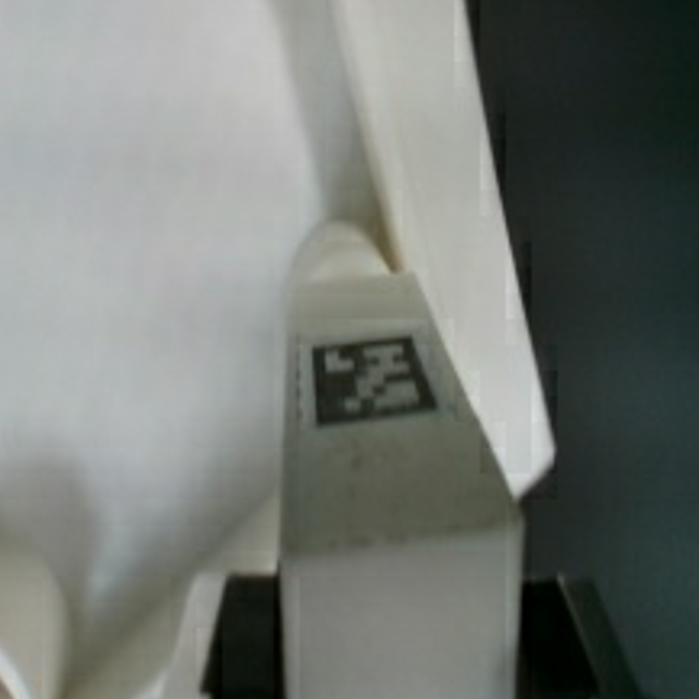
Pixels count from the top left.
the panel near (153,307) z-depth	15.0 cm
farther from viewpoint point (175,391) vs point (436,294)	point (175,391)
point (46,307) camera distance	14.5 cm
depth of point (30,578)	15.3 cm
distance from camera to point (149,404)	15.4 cm
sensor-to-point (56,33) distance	13.4 cm
